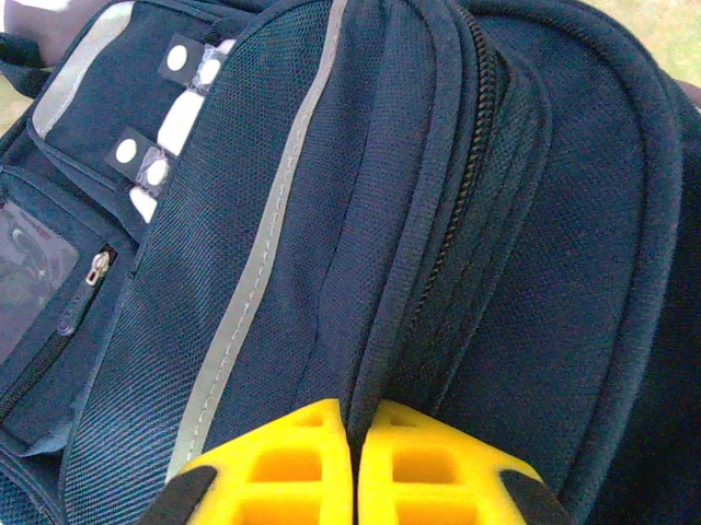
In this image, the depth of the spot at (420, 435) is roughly 8cm.
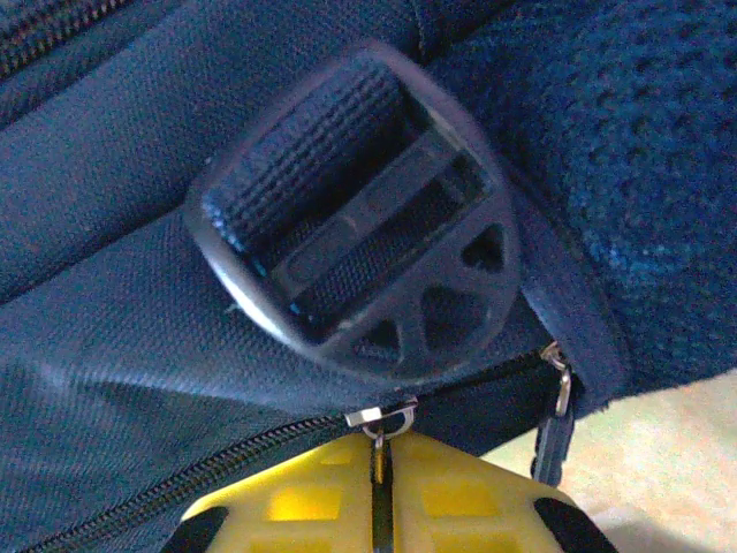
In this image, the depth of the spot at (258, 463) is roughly 10cm.
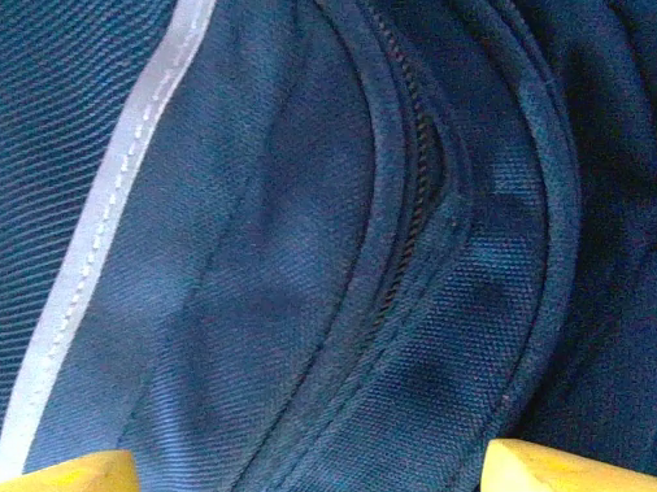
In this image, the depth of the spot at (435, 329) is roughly 10cm.
